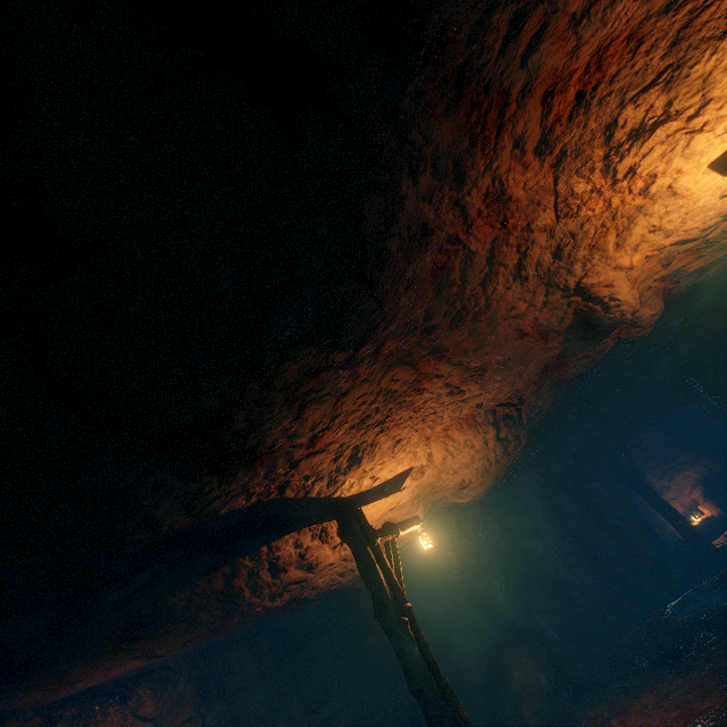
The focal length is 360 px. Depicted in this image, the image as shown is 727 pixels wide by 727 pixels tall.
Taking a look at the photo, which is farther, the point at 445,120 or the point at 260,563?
the point at 260,563

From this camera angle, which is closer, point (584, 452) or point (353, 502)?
point (353, 502)

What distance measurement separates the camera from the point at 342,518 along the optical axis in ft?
20.9

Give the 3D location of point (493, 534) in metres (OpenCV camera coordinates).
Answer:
(4.20, 5.53, 11.75)

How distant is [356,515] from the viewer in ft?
21.5

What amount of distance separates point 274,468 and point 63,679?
18.5ft

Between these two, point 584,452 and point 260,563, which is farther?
point 584,452

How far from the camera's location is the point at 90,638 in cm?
516

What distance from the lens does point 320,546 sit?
24.9ft

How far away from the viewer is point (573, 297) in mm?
5898

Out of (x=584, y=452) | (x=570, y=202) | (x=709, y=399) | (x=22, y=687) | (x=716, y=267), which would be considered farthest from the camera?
(x=584, y=452)

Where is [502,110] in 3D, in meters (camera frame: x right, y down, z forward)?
(1.32, -2.39, 3.44)

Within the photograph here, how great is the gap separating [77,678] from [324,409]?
698 centimetres

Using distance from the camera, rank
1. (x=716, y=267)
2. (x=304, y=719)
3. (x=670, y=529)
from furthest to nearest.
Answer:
(x=670, y=529)
(x=304, y=719)
(x=716, y=267)

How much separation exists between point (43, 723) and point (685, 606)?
1455 centimetres

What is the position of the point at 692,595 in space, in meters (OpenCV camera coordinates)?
(8.52, 6.02, 9.41)

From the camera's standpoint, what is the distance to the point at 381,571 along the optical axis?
588 centimetres

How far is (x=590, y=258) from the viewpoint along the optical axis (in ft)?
17.7

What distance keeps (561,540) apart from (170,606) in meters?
12.6

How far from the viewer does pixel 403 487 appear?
822cm

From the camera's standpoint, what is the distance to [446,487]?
30.4 feet

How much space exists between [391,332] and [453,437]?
4.34 meters

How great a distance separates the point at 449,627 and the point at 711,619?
6.38 m
